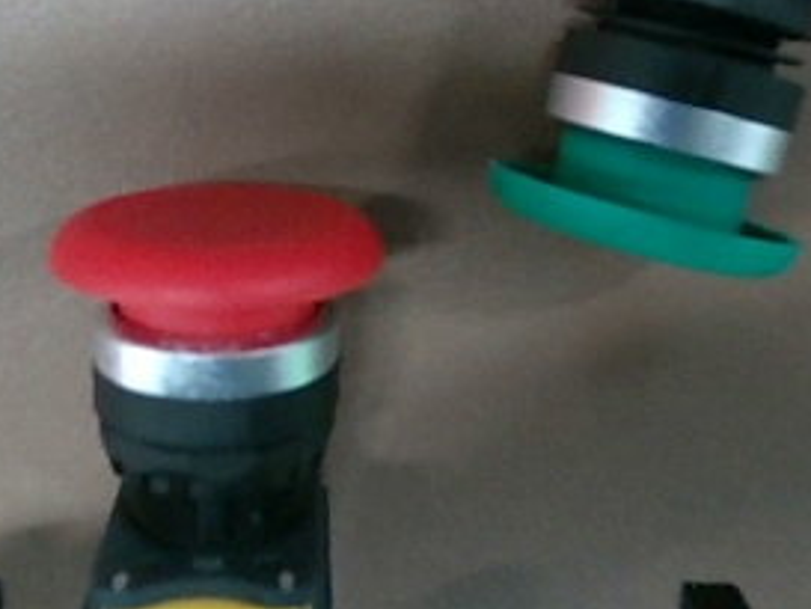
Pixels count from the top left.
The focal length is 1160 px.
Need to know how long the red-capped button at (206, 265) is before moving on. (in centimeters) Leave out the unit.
3.7
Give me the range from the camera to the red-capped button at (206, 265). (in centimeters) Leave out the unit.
12.7
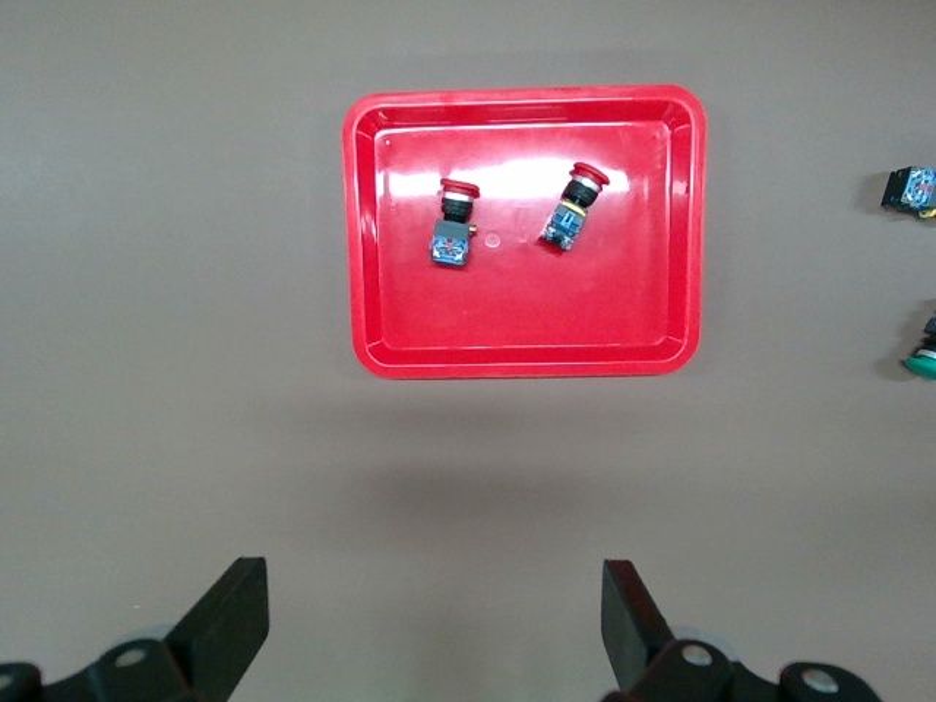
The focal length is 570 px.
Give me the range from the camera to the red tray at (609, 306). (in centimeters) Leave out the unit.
56.0
